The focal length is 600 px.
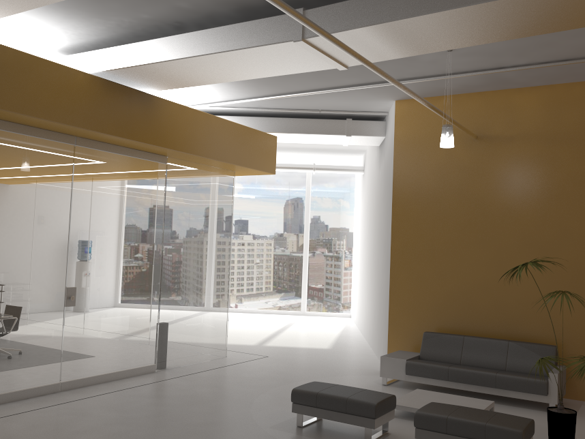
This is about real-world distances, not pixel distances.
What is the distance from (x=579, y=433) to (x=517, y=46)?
4.56 m

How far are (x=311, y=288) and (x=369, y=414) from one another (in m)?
11.9

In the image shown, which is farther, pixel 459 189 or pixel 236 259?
pixel 236 259

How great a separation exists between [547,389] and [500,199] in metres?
2.87

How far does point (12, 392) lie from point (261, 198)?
1169 centimetres

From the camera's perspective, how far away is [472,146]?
9433 millimetres

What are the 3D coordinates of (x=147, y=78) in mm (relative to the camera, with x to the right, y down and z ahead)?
(-1862, -1809, 7740)

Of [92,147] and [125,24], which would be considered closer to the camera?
[125,24]

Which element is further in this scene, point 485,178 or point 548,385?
point 485,178

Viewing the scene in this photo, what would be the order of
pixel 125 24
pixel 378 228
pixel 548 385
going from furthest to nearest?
pixel 378 228
pixel 548 385
pixel 125 24

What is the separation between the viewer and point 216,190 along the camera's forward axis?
10.3 metres

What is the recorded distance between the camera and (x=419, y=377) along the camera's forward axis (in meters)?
8.57

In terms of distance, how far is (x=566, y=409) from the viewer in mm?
6404

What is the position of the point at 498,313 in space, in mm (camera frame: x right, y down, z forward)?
(3074, 1402, 9080)

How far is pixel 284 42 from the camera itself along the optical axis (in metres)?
6.12

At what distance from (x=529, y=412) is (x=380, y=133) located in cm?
559

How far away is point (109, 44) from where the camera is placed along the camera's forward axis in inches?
310

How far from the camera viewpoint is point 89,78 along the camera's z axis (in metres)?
7.42

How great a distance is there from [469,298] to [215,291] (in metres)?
4.16

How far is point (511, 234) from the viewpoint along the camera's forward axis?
29.7 feet

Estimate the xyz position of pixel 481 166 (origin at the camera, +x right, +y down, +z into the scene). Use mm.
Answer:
(2908, -816, 9352)

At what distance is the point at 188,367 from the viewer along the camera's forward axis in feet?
31.5

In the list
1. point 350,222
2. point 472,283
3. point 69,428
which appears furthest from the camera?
point 350,222
